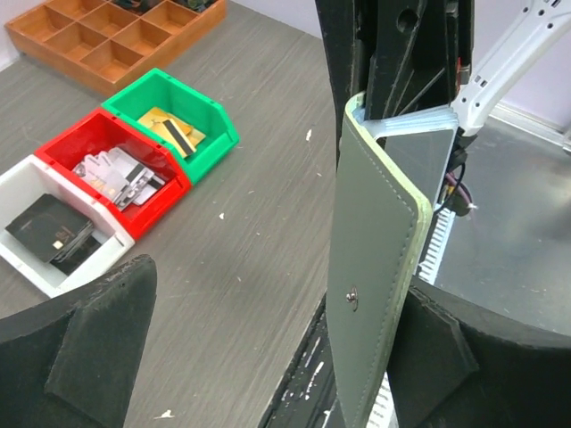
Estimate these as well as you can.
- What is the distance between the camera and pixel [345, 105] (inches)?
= 7.1
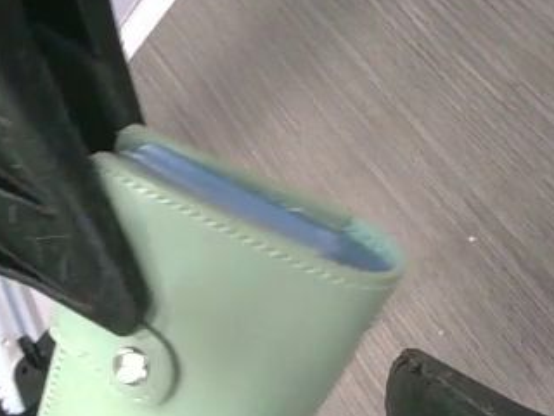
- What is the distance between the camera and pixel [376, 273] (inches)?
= 6.4
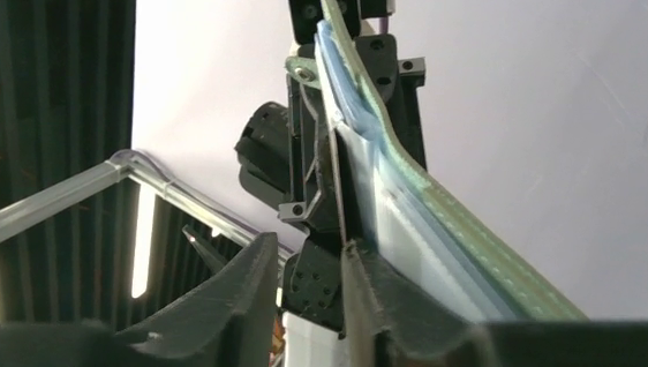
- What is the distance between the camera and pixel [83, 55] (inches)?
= 86.7
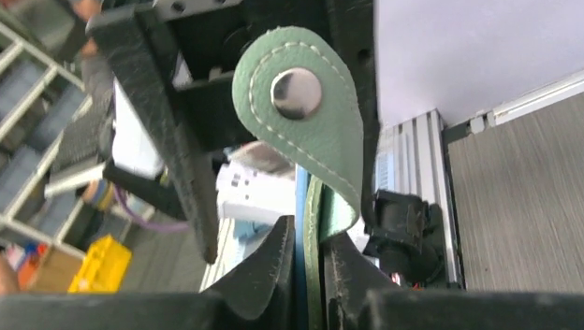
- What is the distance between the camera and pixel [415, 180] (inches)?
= 26.3
